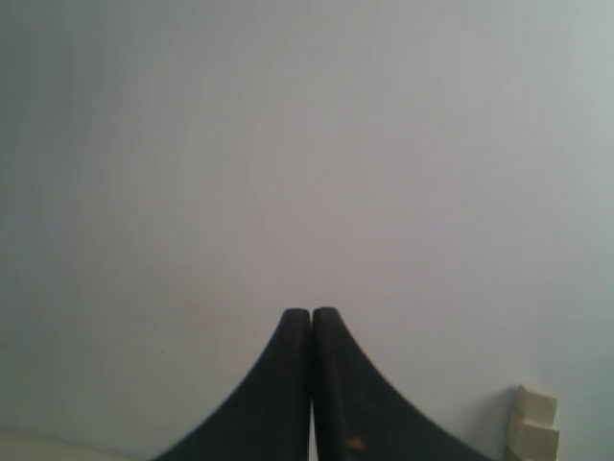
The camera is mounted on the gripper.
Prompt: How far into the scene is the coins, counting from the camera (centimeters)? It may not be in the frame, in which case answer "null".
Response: null

